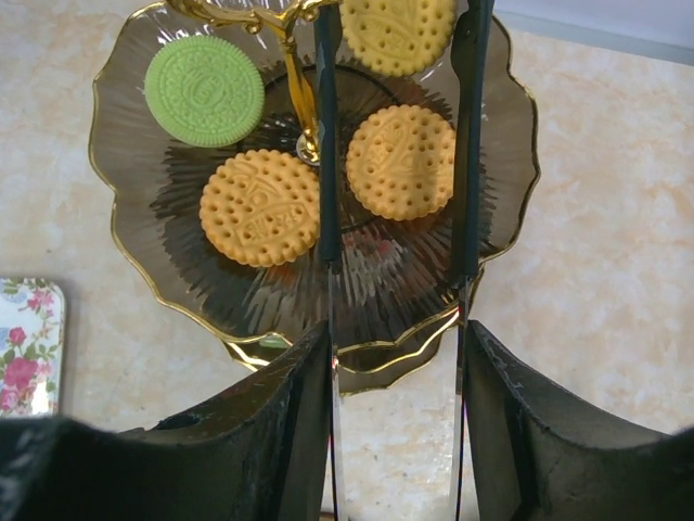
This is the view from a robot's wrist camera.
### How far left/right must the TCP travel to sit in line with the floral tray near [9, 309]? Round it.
left: 33 centimeters

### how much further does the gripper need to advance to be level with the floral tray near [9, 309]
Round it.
14 centimeters

